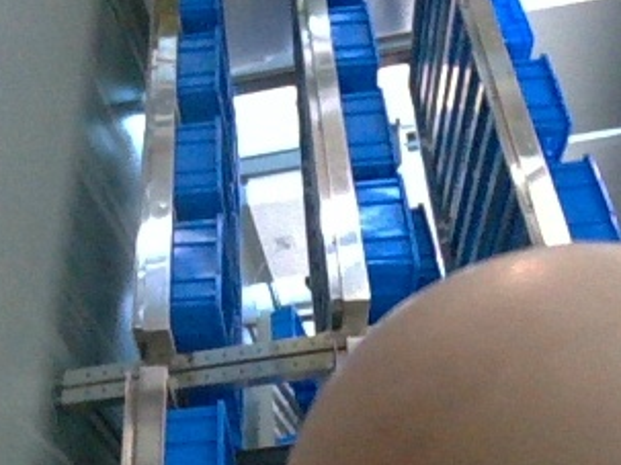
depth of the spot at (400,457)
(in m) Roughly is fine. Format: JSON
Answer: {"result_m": 0.07}
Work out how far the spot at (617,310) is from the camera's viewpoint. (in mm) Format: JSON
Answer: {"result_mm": 72}
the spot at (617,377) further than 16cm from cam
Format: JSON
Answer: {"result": false}
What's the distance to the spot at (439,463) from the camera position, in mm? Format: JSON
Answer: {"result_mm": 67}
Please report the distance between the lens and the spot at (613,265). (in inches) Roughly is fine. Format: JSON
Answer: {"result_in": 3}
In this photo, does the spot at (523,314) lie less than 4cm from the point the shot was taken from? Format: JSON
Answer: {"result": false}
